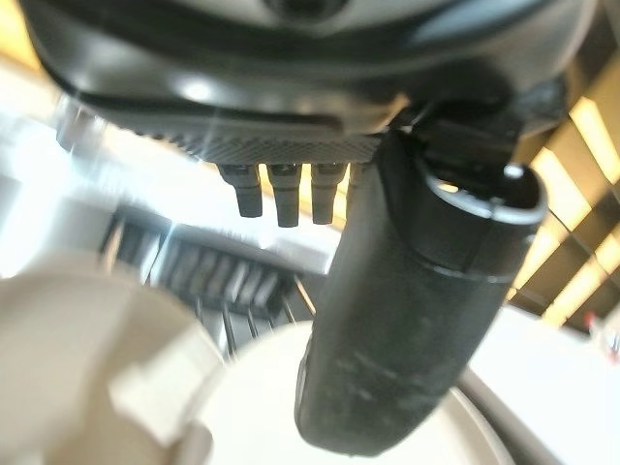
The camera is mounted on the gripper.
(1) From where this photo was taken, how far away is point (430, 307)? (Unit: cm) Tell me briefly.
Solution: Roughly 5.6 centimeters from the viewpoint.
(2) Say the depth of point (521, 265). (Unit: cm) Tell me briefly.
Solution: Its depth is about 5.3 centimeters.
(3) Is point (454, 215) located more distant from the camera compared to point (38, 449)? Return a boolean.
Solution: False
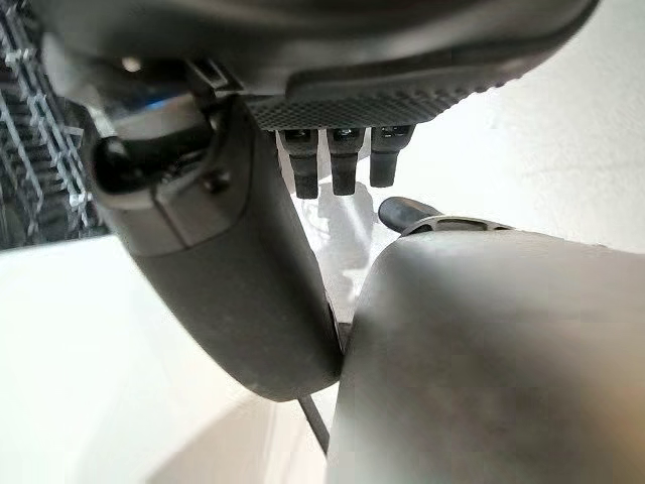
(4) From where this photo was taken, how far away is point (444, 375)? (Unit: cm) Tell me briefly.
Solution: Roughly 5.4 centimeters from the viewpoint.
(5) Say the depth of point (324, 299). (Unit: cm) Tell me briefly.
Solution: Its depth is about 7.6 centimeters.
(6) Is point (189, 14) located more distant from the camera compared to point (512, 307)? Return a boolean.
Solution: False
